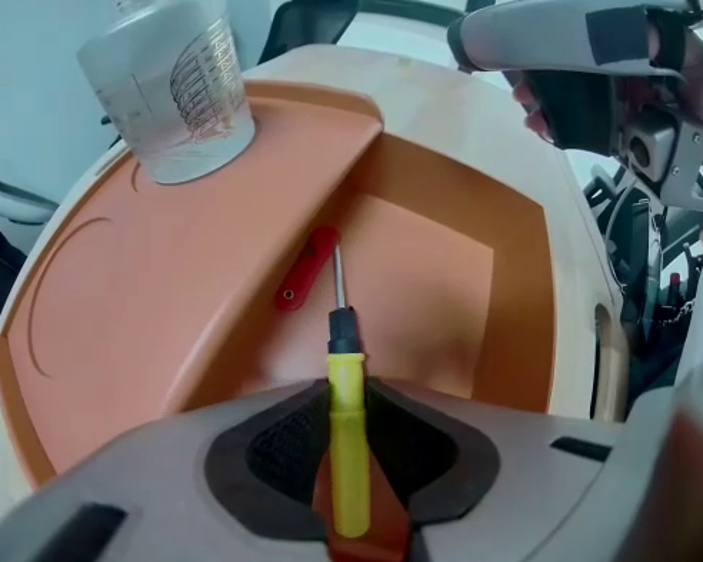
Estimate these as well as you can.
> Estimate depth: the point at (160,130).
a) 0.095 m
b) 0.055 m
b) 0.055 m
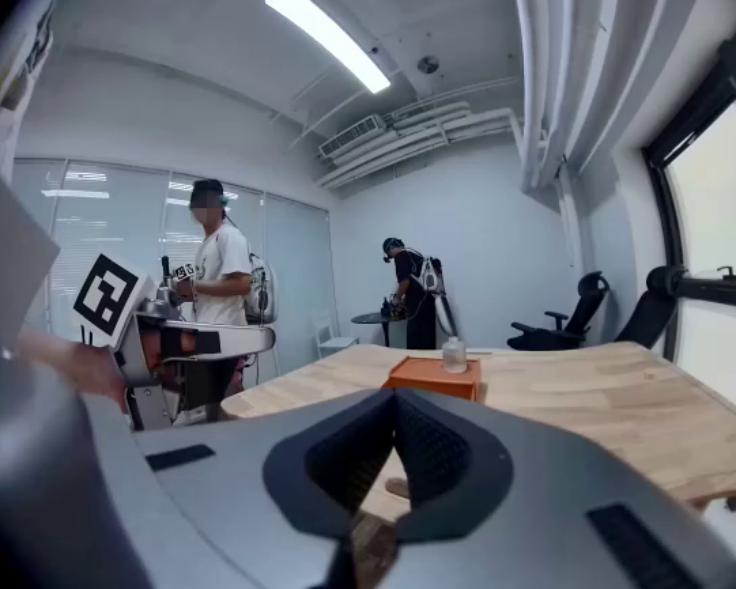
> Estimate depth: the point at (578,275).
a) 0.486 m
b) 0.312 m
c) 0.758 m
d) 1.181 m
d) 1.181 m
